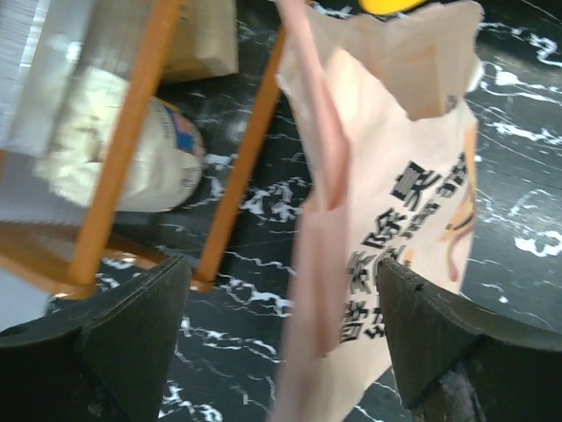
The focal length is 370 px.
What's the distance from my viewpoint to the limp pink bag at x=407, y=177? Answer in centimeters.
17.8
What is the distance between the camera and the spot at x=217, y=241? Answer in centimeters.
39.9
Compute the depth of the spot at x=356, y=121 in camera coordinates. Answer in centimeters.
13.8
